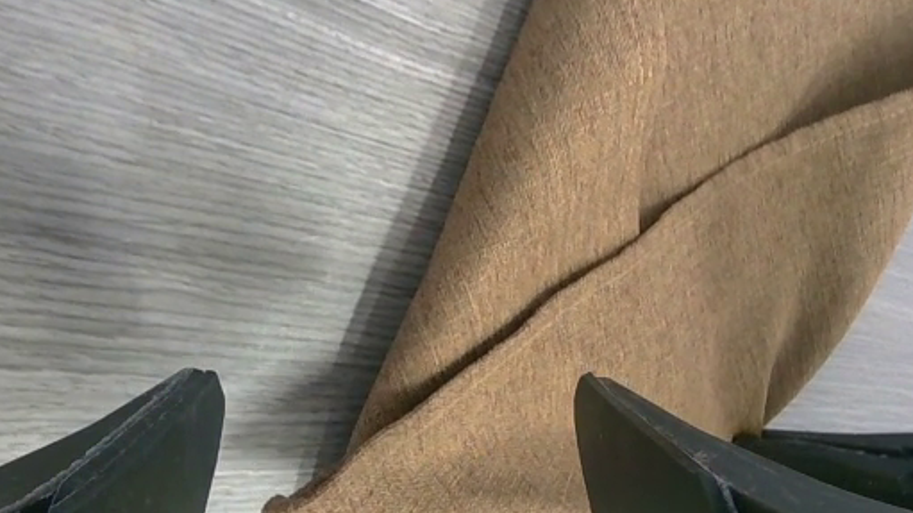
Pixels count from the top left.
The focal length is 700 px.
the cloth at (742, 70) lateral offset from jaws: 127 mm to the right
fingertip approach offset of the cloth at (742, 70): 148 mm
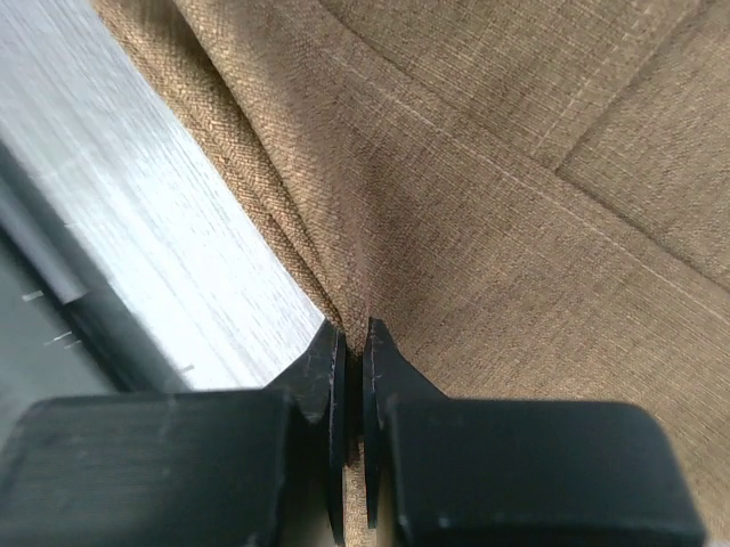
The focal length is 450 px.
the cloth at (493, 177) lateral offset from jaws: 43 mm to the right
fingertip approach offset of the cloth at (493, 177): 32 mm
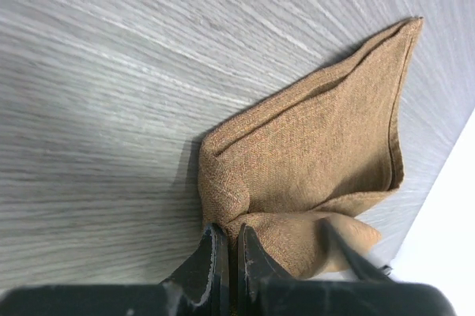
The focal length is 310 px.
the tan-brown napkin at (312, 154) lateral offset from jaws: 53 mm to the right
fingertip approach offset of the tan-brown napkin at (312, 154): 69 mm
